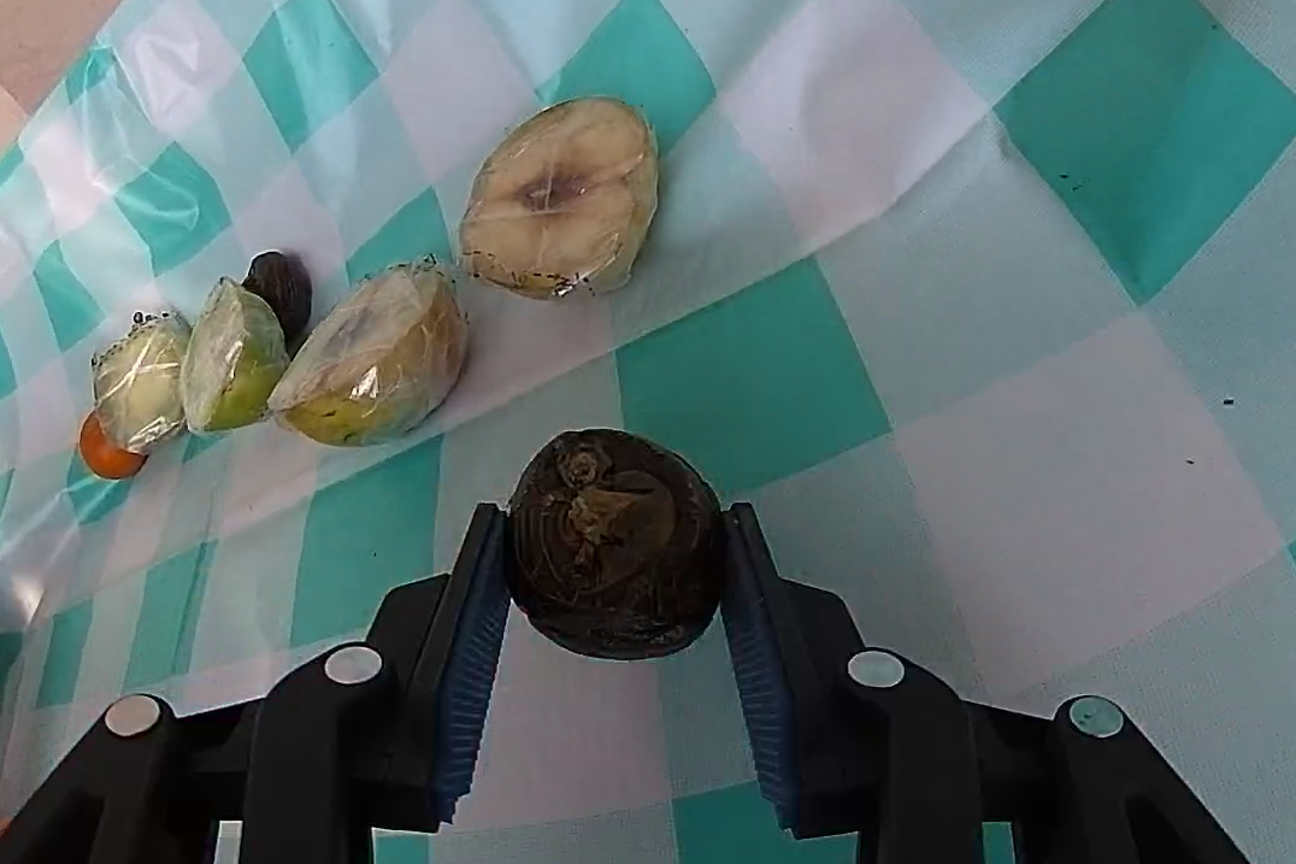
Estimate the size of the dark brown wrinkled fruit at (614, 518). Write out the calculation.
Physical size ≈ 3.7 cm
Endpoints: (614, 429), (614, 659)
Size in pixels = 659 - 429 = 230 px
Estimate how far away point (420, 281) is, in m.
0.21
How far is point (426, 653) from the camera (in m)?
0.08
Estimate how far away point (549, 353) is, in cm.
20.4
